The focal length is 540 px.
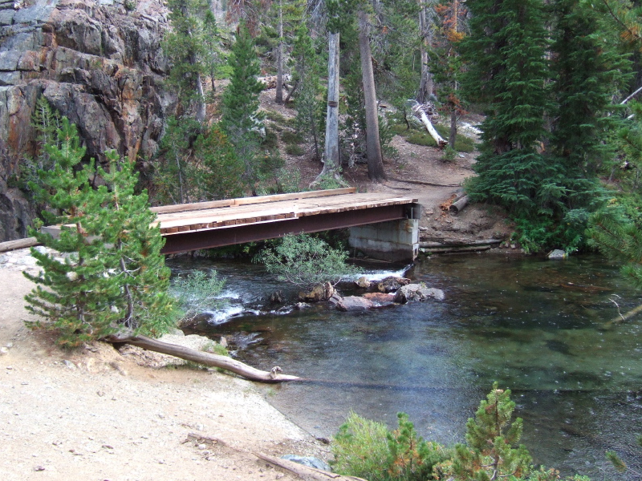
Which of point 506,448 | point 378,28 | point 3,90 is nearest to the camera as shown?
point 506,448

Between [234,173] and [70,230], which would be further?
[234,173]

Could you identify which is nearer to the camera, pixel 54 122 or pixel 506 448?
pixel 506 448

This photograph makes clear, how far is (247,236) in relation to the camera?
14.7 metres

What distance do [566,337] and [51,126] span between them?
1750 cm

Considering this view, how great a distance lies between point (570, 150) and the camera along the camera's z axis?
22.9 m

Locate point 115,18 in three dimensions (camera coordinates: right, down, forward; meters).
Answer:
(-9.15, -9.87, 23.87)

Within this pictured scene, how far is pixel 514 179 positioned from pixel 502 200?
1236mm

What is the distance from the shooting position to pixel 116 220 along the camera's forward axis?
8099 millimetres

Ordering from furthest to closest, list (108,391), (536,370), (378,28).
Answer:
1. (378,28)
2. (536,370)
3. (108,391)

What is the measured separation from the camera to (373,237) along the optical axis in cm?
2226

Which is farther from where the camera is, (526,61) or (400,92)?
(400,92)

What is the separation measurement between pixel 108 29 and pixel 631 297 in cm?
2219

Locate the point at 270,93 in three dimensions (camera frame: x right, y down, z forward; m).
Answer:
(-3.70, -10.86, 39.79)

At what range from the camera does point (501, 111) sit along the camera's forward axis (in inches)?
890

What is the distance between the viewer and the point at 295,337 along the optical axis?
12.7 meters

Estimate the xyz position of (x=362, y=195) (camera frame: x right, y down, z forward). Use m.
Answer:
(1.63, -1.80, 21.44)

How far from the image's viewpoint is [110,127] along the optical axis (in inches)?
850

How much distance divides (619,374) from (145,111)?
2059cm

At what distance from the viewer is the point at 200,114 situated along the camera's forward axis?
2634cm

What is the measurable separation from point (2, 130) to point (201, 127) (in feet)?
26.8

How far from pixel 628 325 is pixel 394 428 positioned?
26.3 ft

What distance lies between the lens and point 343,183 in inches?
995
